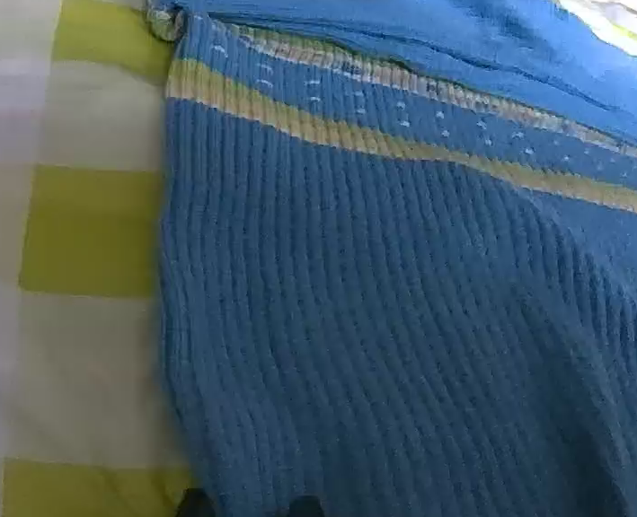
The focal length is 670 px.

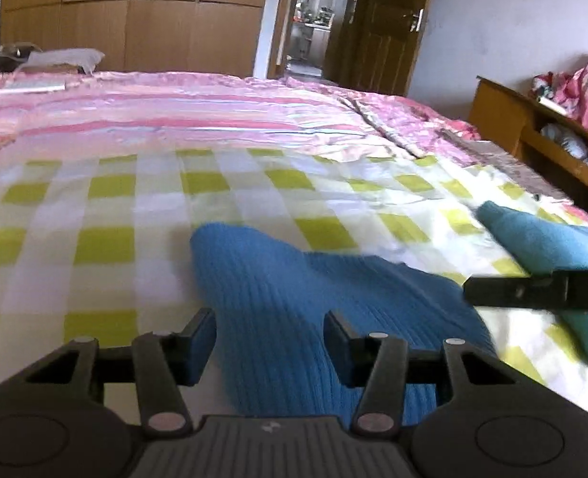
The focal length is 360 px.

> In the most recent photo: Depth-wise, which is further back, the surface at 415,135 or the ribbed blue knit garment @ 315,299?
Seen from the camera, of the surface at 415,135 and the ribbed blue knit garment @ 315,299 the further one is the surface at 415,135.
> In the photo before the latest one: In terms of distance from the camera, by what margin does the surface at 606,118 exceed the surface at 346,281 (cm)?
Along the optical axis, the surface at 606,118 lies beyond the surface at 346,281 by 15.0 cm.
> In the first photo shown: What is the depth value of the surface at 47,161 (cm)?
The z-distance from the camera to the surface at 47,161 is 21.7 cm.
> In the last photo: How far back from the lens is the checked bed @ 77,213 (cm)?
The distance between the lens and the checked bed @ 77,213 is 31.7 cm.
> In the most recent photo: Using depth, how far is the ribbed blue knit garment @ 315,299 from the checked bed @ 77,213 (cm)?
A string stretched from the ribbed blue knit garment @ 315,299 to the checked bed @ 77,213 would measure 26.2 cm.
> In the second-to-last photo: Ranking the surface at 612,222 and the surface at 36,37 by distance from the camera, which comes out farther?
Of the surface at 612,222 and the surface at 36,37, the more distant from the viewpoint is the surface at 612,222.
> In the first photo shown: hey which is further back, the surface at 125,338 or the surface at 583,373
Of the two, the surface at 125,338 and the surface at 583,373, the farther is the surface at 583,373.
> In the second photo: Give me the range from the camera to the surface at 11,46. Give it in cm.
Relative to the camera, the surface at 11,46 sits at a depth of 105.7 cm.
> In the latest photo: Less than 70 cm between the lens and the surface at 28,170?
yes
